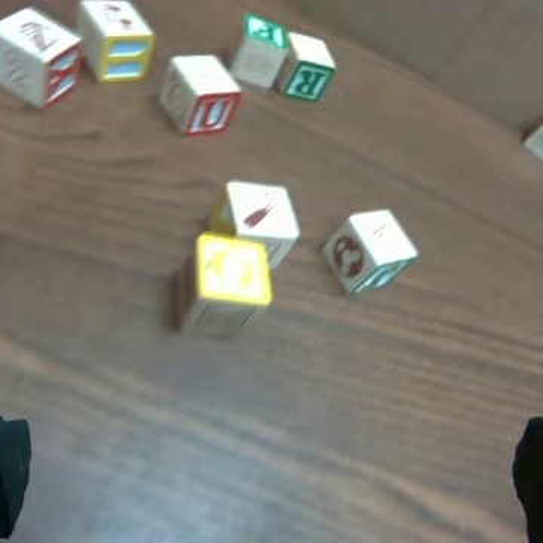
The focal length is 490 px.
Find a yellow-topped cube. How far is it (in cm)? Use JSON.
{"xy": [225, 296], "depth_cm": 18.8}
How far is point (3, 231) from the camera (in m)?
0.201
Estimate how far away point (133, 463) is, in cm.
17.1
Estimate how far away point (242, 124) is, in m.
0.304
